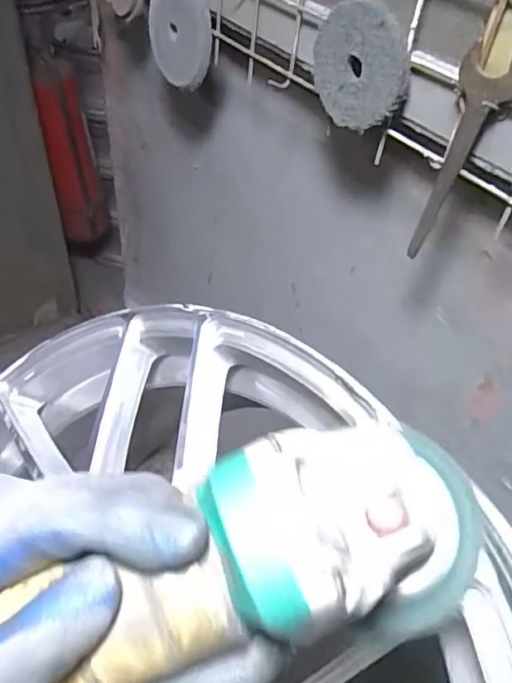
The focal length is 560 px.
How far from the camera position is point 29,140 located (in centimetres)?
121.0

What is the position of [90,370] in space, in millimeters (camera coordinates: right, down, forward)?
(-143, 23, 481)

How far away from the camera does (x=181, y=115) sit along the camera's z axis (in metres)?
0.703

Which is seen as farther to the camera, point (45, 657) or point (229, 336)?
point (229, 336)

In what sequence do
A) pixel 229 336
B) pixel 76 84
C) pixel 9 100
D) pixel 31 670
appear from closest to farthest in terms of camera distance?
pixel 31 670
pixel 229 336
pixel 9 100
pixel 76 84

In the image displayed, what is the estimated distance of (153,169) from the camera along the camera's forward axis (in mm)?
817

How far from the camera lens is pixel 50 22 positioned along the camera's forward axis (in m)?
1.458

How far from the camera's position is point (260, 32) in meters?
0.472

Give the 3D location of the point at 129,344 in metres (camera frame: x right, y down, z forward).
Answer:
(-0.100, 0.001, 0.441)

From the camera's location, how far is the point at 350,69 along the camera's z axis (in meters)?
0.394

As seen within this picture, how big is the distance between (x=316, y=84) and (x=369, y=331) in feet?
0.846

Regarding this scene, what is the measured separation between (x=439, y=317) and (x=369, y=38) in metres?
0.247

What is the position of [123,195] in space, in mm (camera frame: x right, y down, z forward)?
(-221, -244, 906)

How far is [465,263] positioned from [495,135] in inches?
5.17

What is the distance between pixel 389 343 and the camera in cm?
57.4

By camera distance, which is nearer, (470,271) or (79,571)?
(79,571)

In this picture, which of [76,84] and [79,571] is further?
[76,84]

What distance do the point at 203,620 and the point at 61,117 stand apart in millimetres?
1291

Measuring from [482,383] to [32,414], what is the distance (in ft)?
1.290

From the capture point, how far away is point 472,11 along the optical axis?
0.337m

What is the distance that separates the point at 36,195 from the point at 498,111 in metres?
1.223

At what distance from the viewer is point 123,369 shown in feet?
1.472

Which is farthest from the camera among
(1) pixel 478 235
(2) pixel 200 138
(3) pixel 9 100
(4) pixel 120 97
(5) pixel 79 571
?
(3) pixel 9 100
